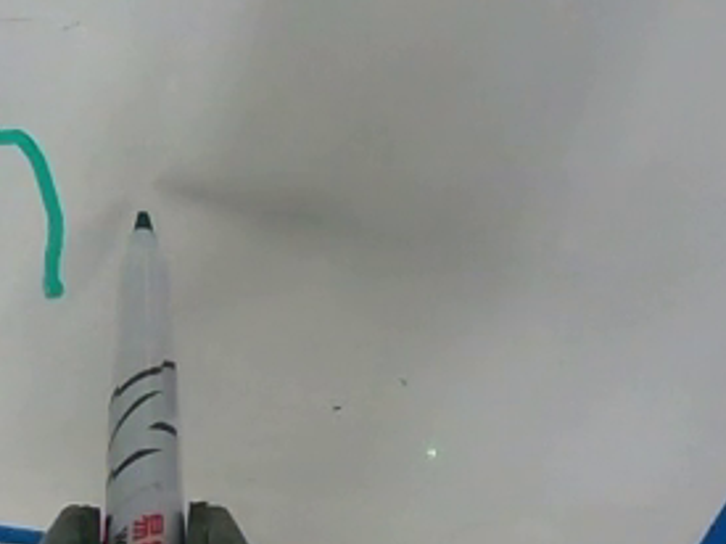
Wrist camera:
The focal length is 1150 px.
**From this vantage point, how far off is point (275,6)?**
7.1 inches

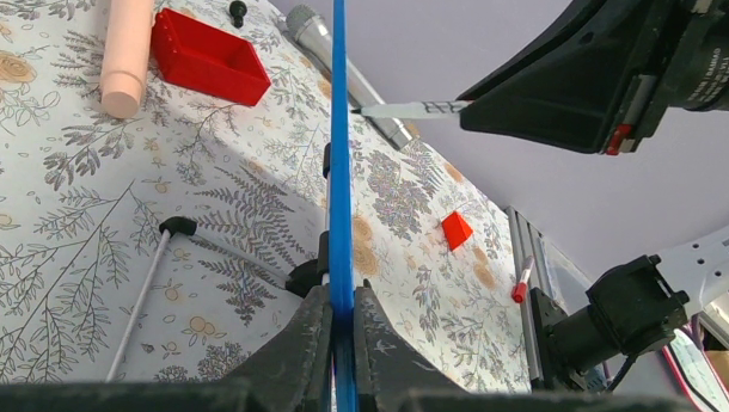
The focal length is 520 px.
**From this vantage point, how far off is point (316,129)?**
22.9 inches

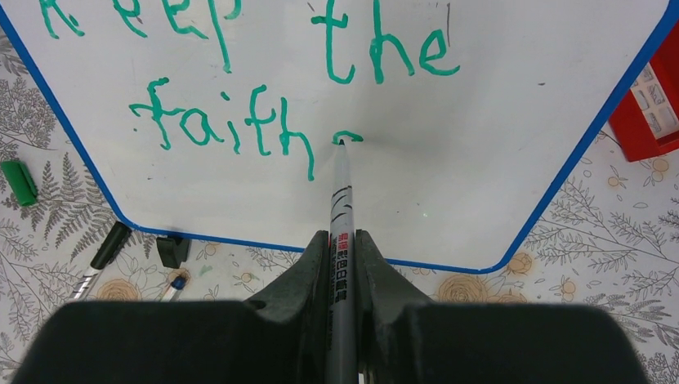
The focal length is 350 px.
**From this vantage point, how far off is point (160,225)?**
10.9 inches

